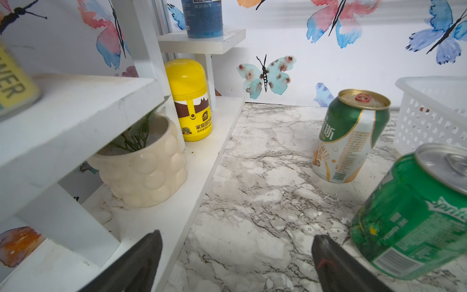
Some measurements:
the bright green can seen at 409,226 axial distance ahead of gripper: 0.9 inches
forward gap from the gripper tips along the gripper's pointing direction to the yellow bottle seen at 185,71: 8.2 inches
the yellow bottle seen at 185,71 side relative to gripper (left/right): left
hand lateral shift for the bright green can seen at 409,226: right: 5.2 inches
the yellow bottle seen at 185,71 vertical alignment error from the gripper axis, hand camera: up: 2.9 inches
